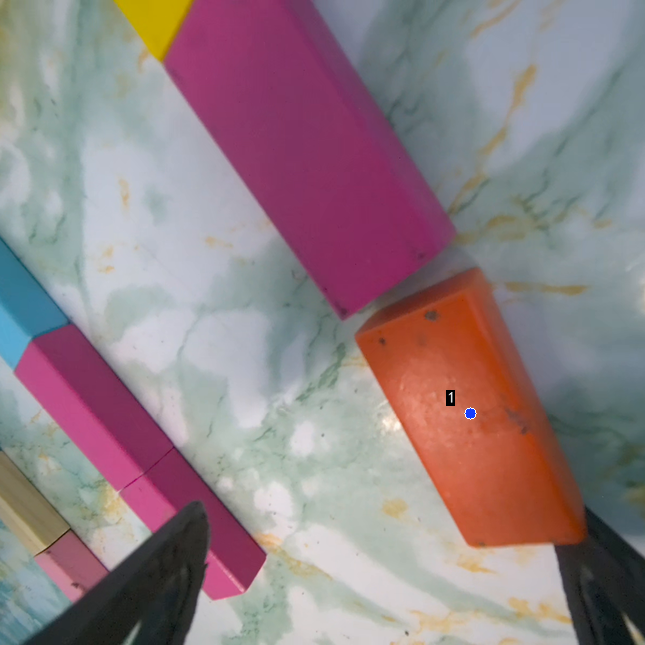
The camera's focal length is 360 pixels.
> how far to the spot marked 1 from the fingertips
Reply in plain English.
The distance from the fingertips to the spot marked 1 is 44 mm.
